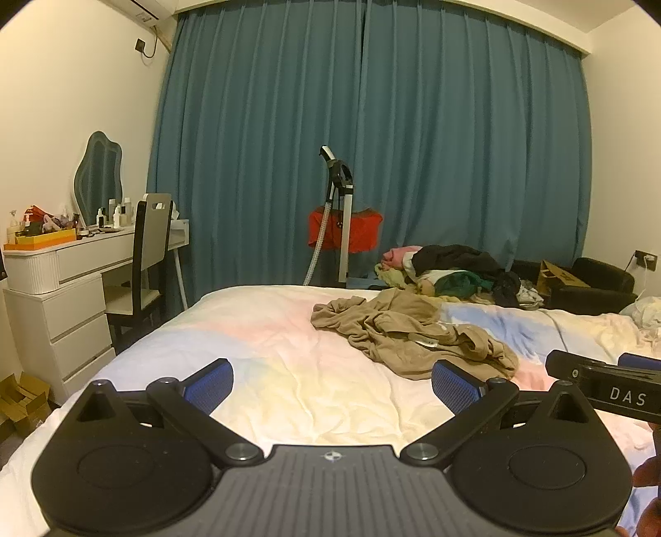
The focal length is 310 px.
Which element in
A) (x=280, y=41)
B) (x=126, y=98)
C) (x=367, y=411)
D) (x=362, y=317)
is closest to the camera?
(x=367, y=411)

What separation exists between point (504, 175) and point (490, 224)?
330 millimetres

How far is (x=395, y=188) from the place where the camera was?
5.837ft

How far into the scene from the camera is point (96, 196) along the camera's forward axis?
3.983 ft

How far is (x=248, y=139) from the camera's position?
1826mm

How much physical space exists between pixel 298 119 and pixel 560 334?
5.871 feet

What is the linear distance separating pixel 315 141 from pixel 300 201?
1.301 ft

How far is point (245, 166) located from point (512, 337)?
5.927ft

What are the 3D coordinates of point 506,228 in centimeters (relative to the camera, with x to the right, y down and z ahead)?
(106.1, -34.6, 169.6)

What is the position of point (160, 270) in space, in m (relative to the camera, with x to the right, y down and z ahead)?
(-0.807, -0.065, 1.291)

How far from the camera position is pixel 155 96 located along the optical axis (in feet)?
4.862

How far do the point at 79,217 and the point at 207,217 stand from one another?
945mm

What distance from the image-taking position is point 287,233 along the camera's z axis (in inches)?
76.18

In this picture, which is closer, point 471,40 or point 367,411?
point 367,411

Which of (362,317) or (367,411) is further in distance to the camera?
(362,317)

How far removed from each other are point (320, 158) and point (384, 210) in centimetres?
50.6

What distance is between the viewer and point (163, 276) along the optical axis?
1.295 m

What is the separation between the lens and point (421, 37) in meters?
1.492

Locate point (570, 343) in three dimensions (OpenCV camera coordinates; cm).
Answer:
(62.5, 15.7, 64.1)

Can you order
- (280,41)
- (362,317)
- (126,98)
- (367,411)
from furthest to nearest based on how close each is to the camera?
(280,41) → (126,98) → (362,317) → (367,411)

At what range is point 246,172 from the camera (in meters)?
1.878

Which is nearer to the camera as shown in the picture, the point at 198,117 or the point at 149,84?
the point at 149,84

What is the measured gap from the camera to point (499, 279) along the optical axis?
139.1 cm
